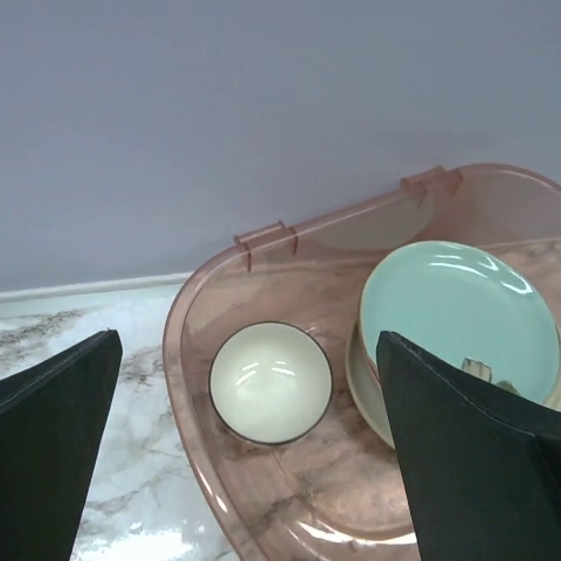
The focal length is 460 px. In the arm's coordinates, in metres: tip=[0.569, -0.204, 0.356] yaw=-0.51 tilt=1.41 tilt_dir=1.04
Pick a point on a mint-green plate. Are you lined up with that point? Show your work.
Mint-green plate: at (449, 297)
Spot straight below the gripper: (223, 483)
Offset right in the picture ≈ 0.219 m
Offset up in the picture ≈ 0.166 m
Picture right, in the arm's axes = (cos(yaw), sin(yaw)) = (cos(-0.51), sin(-0.51)) = (0.873, -0.488)
Picture up, in the arm's axes = (-sin(yaw), cos(yaw)) = (0.488, 0.873)
Move = offset right × picture right + offset up × picture up = 0.219 × (0.873, -0.488) + 0.166 × (0.488, 0.873) = (0.272, 0.038) m
New position = tip + move = (0.569, -0.204) + (0.272, 0.038) = (0.841, -0.166) m
Distance to move = √(0.272² + 0.038²) = 0.275 m
Lined up (within 0.02 m)? 0.275 ≥ 0.02, so no
